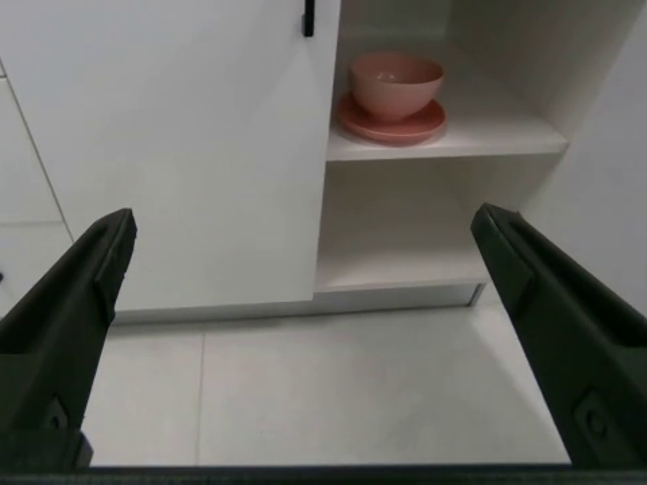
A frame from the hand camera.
Input: Is the pink bowl at 390,96 narrow enough to fit in the gripper, which opens to 0.074 m?
a. Yes b. No
Output: b. No
Input: Camera directions only: what left/right, up/down and forward/back move takes the pink plate at 419,127 to the pink bowl at 390,96?
a. left 0.050 m, then down 0.040 m, then back 0.020 m b. left 0.050 m, then up 0.040 m, then back 0.020 m c. right 0.050 m, then up 0.040 m, then back 0.020 m d. right 0.050 m, then down 0.040 m, then back 0.020 m
Output: b. left 0.050 m, then up 0.040 m, then back 0.020 m
